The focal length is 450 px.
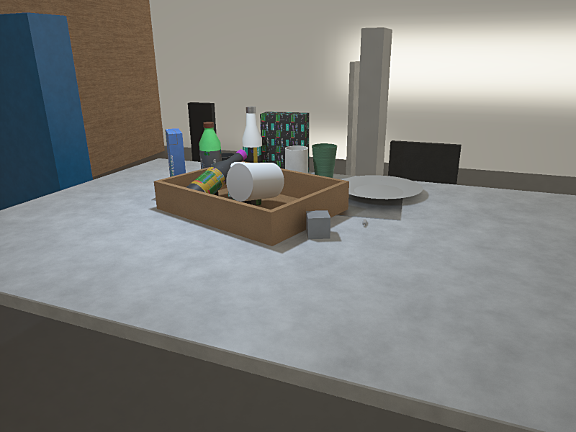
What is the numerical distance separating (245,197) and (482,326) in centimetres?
60.2

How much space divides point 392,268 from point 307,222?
0.716ft

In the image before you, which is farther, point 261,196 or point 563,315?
point 261,196

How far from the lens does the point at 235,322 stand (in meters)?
0.679

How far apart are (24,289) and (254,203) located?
0.571m

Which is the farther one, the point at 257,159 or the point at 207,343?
the point at 257,159

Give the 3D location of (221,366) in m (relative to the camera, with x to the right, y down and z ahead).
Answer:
(-0.296, 0.668, 1.998)

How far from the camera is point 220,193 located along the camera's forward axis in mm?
1294

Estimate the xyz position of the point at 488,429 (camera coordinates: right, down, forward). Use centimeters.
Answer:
(22.3, 23.8, 50.1)

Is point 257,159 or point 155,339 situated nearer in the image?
point 155,339

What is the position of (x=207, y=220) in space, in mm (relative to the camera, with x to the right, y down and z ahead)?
(-191, 11, 1058)

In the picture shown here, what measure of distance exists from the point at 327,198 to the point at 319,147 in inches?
16.20

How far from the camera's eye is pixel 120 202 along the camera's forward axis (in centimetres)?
123.7

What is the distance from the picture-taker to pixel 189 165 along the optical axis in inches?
64.92

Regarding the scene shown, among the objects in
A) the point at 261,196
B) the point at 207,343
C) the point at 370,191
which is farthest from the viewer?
the point at 370,191

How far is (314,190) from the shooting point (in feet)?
3.930

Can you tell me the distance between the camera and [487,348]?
61.4 centimetres

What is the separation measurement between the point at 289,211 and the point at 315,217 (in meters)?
0.060

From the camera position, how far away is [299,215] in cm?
99.7

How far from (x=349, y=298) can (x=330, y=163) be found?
2.361 ft

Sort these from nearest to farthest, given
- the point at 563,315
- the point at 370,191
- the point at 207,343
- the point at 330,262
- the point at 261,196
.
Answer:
1. the point at 207,343
2. the point at 563,315
3. the point at 330,262
4. the point at 261,196
5. the point at 370,191

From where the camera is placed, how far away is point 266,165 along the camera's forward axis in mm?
1118

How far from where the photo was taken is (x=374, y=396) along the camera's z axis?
54.5 centimetres
